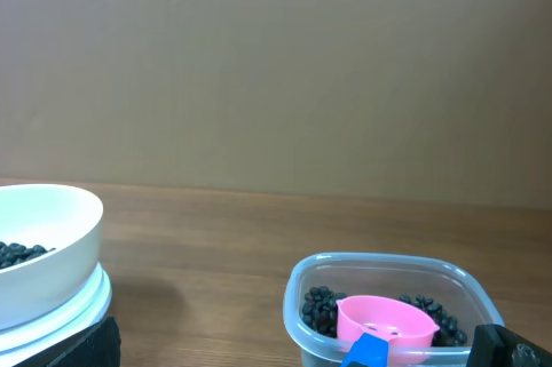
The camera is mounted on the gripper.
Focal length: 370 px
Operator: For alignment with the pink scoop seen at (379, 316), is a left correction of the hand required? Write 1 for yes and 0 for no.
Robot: 0
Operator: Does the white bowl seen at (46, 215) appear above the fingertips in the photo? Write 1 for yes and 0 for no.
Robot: 1.
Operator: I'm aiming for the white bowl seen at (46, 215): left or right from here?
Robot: Looks like left.
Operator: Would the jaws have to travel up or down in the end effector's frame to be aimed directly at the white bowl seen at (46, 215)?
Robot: Move down.
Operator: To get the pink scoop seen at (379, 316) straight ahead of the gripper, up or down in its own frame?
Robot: You'd move down.
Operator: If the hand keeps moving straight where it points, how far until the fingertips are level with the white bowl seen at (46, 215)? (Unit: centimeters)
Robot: Estimated 26.3cm.
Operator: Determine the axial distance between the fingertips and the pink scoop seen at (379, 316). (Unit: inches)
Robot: 7.0in ahead.
